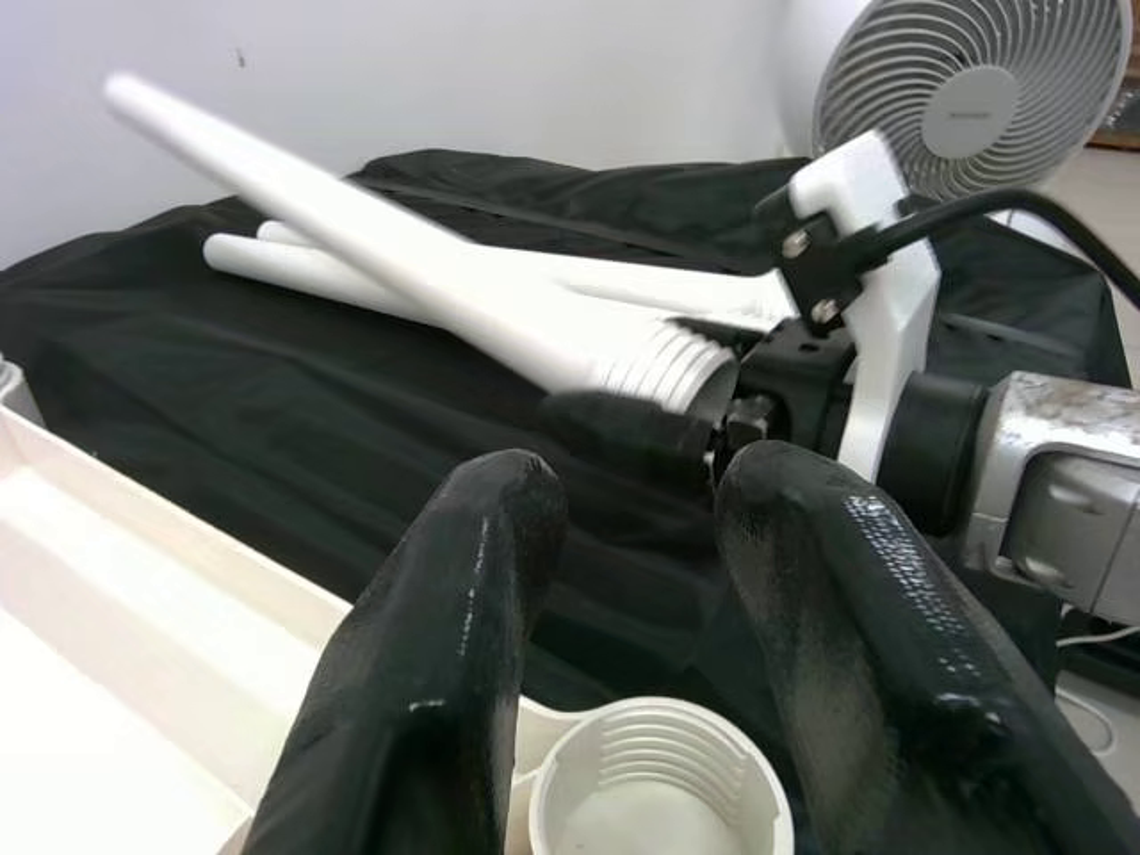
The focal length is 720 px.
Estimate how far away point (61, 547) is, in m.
0.27
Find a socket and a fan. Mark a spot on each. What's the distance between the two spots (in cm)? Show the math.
Socket: pixel (659, 829), depth ≈ 19.0 cm
Fan: pixel (971, 91), depth ≈ 52.3 cm
Difference across the image ≈ 44.0 cm
Depth difference = 52.3 - 19.0 = 33.3 cm
Straight-line distance = √(difference across the image² + depth difference²) = √(44.0² + 33.3²) = 55.2 cm
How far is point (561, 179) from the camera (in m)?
0.57
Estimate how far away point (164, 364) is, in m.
0.38
